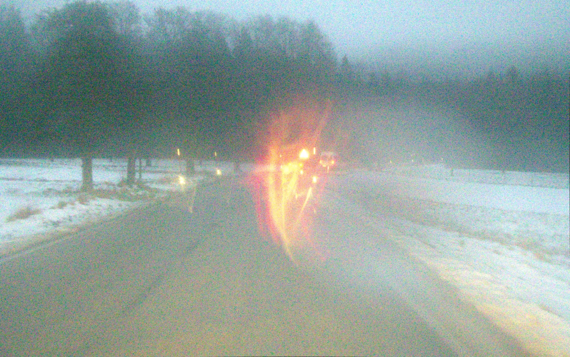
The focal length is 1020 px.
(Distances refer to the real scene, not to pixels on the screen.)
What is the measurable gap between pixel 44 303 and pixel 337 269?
4.78m

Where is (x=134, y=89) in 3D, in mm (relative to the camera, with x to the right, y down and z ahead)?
(-6128, -3487, 41837)

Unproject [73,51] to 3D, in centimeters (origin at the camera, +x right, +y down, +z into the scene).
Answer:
(-839, -492, 4071)

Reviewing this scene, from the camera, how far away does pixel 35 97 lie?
40.9 m

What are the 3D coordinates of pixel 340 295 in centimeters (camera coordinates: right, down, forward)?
(67, 139, 1184)

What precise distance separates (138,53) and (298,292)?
41.2 m

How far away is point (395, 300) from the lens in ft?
37.5

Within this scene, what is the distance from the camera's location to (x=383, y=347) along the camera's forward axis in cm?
859

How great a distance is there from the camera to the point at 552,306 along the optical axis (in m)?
11.6

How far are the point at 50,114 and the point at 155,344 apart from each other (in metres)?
35.4

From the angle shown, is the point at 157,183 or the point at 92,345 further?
the point at 157,183

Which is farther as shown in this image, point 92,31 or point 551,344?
point 92,31

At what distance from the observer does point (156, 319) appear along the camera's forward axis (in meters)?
9.81

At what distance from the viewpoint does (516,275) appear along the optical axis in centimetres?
1542

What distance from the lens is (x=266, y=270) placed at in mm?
14326

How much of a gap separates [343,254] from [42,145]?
2616cm

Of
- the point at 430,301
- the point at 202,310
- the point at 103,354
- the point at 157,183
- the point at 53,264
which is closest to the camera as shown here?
the point at 103,354

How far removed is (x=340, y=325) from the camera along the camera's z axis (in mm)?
9679

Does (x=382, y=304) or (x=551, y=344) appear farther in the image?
(x=382, y=304)

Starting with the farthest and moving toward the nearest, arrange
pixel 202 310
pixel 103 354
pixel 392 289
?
pixel 392 289 → pixel 202 310 → pixel 103 354

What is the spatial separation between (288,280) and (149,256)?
3.61 m

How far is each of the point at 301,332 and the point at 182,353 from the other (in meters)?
1.50

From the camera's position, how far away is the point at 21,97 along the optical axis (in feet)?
134
